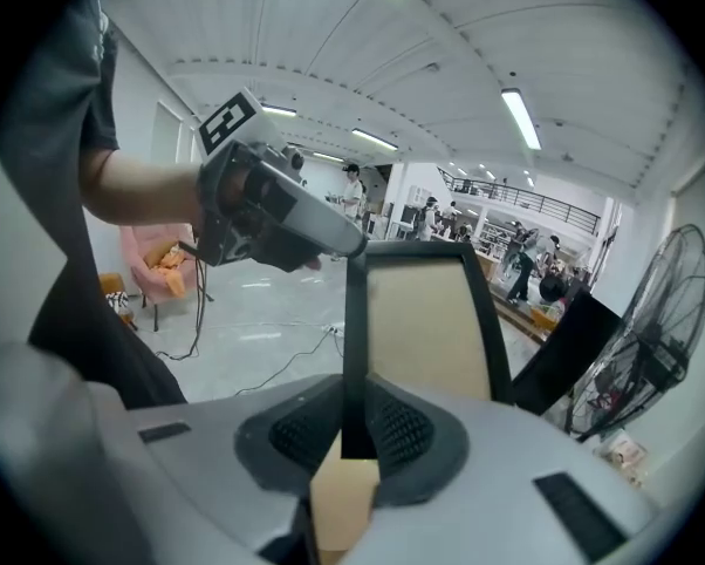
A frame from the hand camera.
[INFO] sensor-to-pixel (497, 264) distance: 2.80 m
[INFO] farther of pixel (507, 315) and pixel (370, 171): pixel (370, 171)
[INFO] depth at pixel (295, 340): 1.34 m
[INFO] pixel (416, 168) depth from viewpoint: 4.67 m
[INFO] pixel (218, 251) camera depth: 0.13 m
[INFO] spatial distance pixel (305, 295) to pixel (295, 340): 0.68 m
